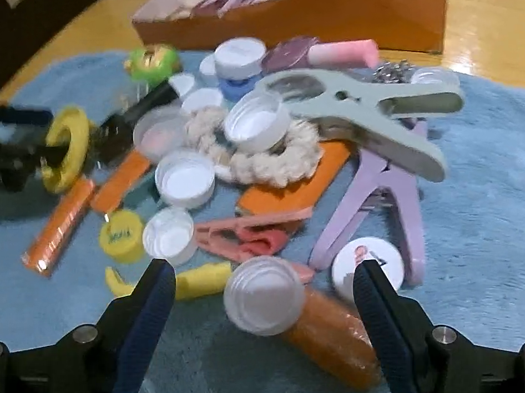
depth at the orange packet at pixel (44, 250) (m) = 0.183
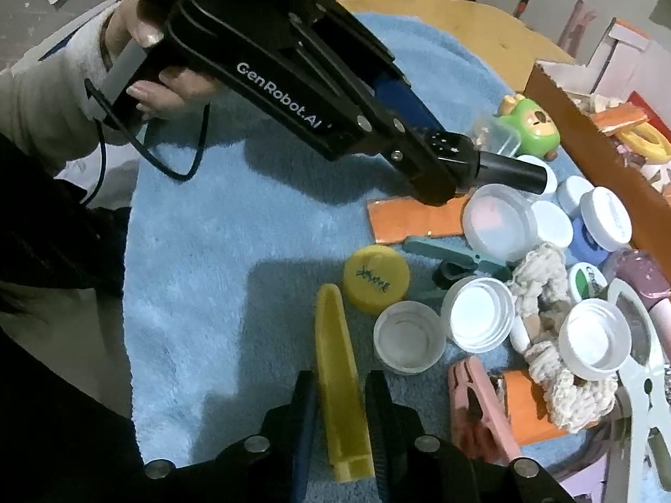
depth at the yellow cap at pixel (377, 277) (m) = 0.137
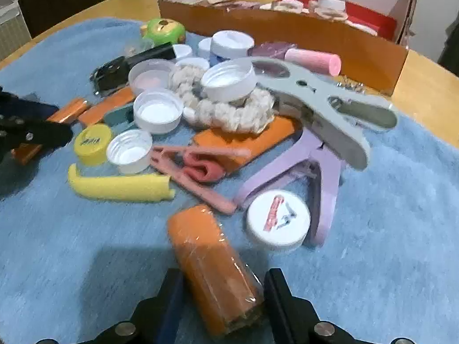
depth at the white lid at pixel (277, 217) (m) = 0.128
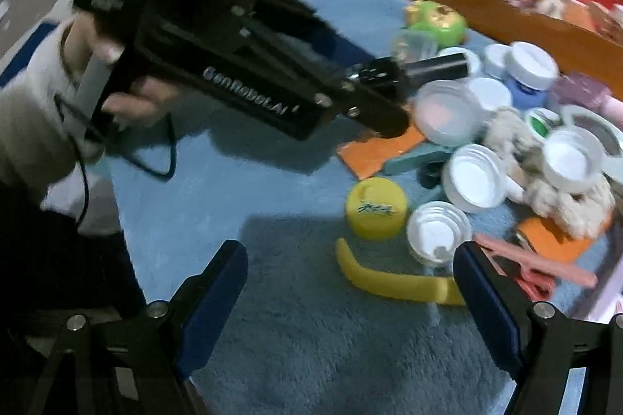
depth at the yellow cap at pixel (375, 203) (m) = 0.144
